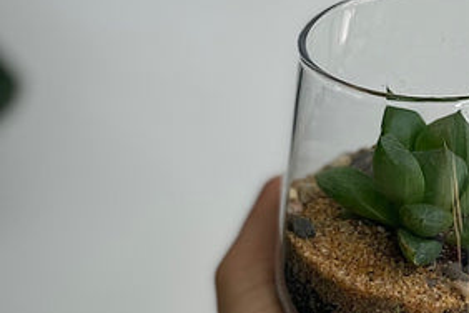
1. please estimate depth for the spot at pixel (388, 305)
41.0 centimeters.
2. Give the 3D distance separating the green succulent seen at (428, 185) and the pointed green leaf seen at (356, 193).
2.6 centimeters.
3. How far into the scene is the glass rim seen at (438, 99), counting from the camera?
38.4 centimeters.
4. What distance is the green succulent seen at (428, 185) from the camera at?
40.4 centimeters.
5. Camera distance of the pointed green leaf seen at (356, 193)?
42.0 centimeters.
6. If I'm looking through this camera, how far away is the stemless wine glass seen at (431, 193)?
40.3 centimeters.
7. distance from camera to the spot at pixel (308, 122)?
42.5 centimeters.
